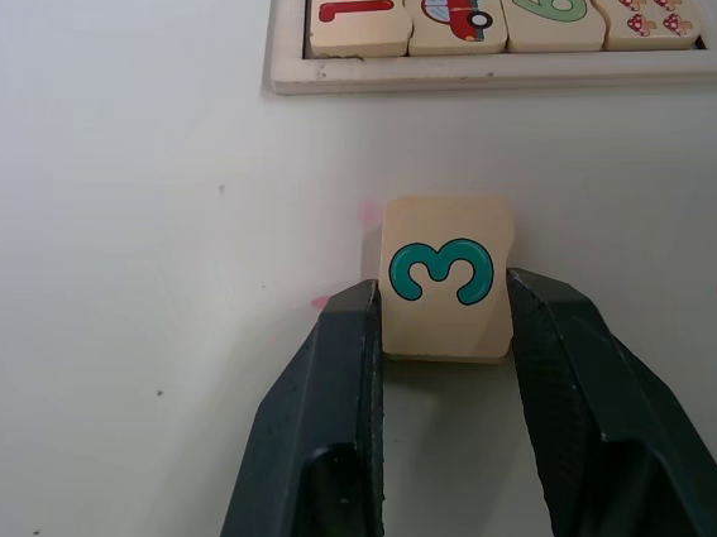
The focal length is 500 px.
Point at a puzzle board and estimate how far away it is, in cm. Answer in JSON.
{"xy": [378, 13], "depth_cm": 14.3}
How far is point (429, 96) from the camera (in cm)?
13.6
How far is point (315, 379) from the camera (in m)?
0.070
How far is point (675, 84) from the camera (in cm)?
13.9
